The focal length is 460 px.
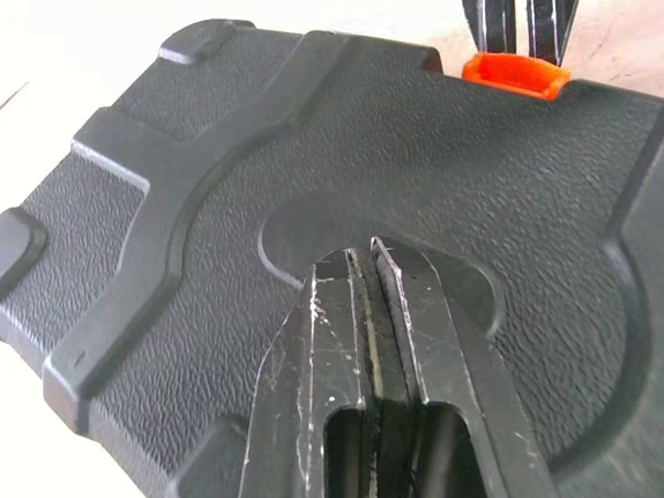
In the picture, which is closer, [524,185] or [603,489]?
[603,489]

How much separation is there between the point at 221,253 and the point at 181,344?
2.8 cm

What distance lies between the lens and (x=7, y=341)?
12.6 centimetres

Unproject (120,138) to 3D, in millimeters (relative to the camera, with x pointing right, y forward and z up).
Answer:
(-67, 142, 35)

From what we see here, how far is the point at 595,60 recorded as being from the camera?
0.499ft

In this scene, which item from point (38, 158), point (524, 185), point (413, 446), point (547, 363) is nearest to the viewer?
point (413, 446)

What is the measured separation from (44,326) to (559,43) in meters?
0.161

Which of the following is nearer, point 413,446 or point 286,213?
point 413,446

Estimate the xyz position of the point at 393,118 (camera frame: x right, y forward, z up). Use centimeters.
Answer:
(2.0, 14.6, 4.2)

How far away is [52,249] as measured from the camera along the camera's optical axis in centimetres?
13.1

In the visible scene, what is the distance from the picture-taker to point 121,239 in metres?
0.125

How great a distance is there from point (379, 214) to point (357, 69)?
0.194 ft

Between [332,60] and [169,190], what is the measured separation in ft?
0.225

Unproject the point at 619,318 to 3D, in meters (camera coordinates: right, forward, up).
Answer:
(0.057, 0.092, -0.014)

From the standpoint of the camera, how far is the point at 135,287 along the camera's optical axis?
11.5cm

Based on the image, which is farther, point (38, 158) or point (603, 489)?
point (38, 158)

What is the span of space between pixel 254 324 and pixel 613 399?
75 millimetres

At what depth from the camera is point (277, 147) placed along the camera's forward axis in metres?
0.150

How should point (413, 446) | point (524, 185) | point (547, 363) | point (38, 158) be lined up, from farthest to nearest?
point (38, 158) > point (524, 185) > point (547, 363) > point (413, 446)

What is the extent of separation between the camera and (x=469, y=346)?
69mm

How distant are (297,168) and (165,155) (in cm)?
4.0

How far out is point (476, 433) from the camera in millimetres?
55

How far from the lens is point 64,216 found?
0.136 metres
